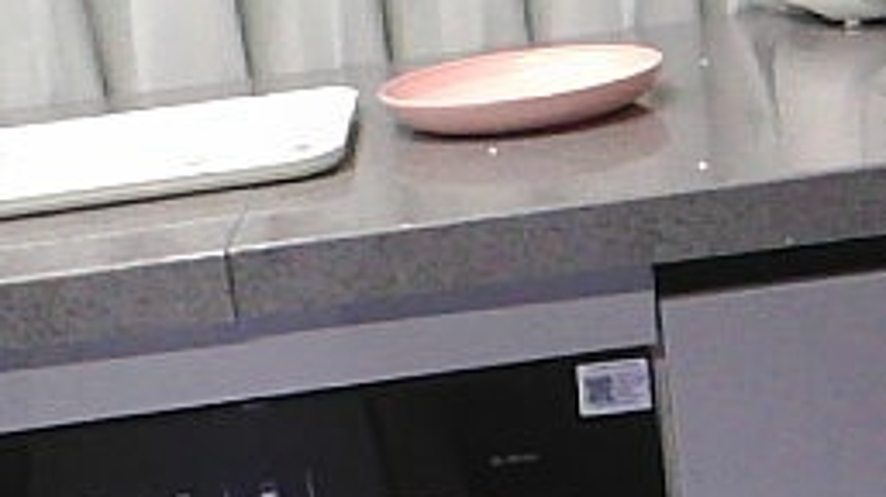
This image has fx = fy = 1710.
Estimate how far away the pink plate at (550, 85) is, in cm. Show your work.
Real size ≈ 17.6 cm
Edge pixels: (392, 108), (655, 70)
Apparent size = √((655 - 392)² + (108 - 70)²) = 266 px
Distance = focal length · real size / apparent size = 1710 · 17.6 / 266 = 113.1 cm
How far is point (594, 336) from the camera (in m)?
0.950
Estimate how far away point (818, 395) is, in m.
0.956
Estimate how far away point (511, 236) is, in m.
0.920
